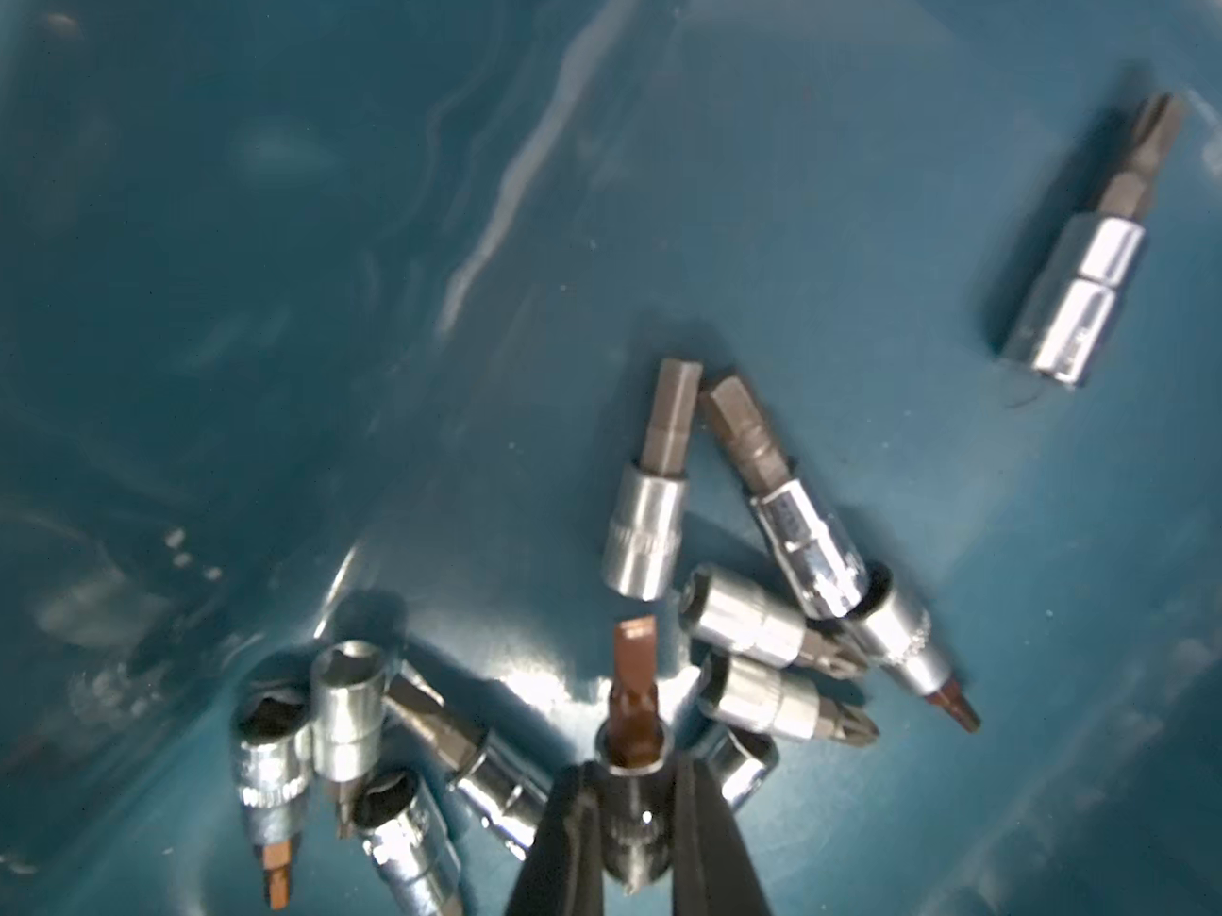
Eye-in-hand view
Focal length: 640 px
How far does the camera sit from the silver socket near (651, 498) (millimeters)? 94 mm
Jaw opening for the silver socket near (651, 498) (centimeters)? 1.1 cm
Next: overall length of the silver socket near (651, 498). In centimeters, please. 1.9 cm
